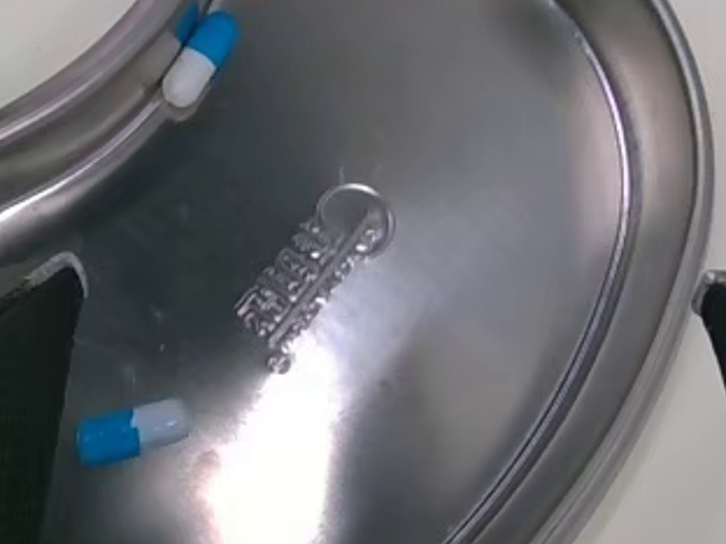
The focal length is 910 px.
1. What is the distance between the camera and the spot at pixel (410, 301)?
Options: 0.181 metres | 0.050 metres | 0.026 metres | 0.095 metres
0.181 metres
2. What's the distance from my viewpoint to the spot at pixel (496, 315)?
Options: 0.337 metres | 0.185 metres | 0.056 metres | 0.102 metres
0.185 metres
3. Length of the straight line joining the spot at pixel (701, 108) and the spot at pixel (245, 219)?
Options: 0.096 metres | 0.022 metres | 0.046 metres | 0.200 metres
0.096 metres
